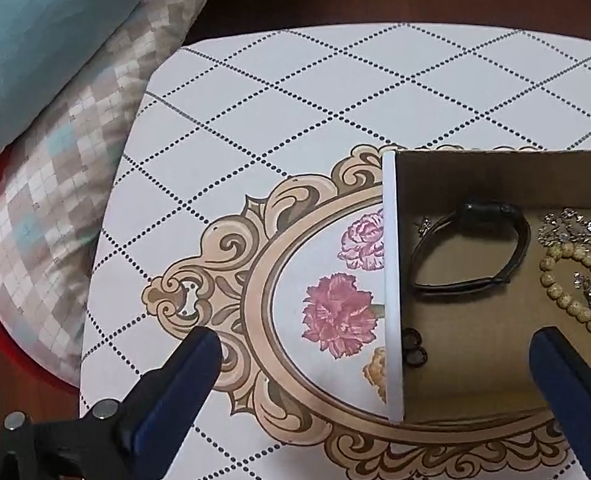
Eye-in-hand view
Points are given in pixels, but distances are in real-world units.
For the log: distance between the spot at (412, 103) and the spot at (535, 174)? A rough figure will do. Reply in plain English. Roughly 5 inches.
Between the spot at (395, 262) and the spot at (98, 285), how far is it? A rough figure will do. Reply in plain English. Just about 9 inches.
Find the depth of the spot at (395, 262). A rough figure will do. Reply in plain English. It's about 6 inches away.
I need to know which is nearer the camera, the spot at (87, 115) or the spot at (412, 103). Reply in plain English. The spot at (412, 103) is closest.
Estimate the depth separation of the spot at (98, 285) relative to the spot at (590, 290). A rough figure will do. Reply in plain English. Something like 3 inches.
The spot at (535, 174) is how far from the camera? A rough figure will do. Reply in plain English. I'd say 6 inches.
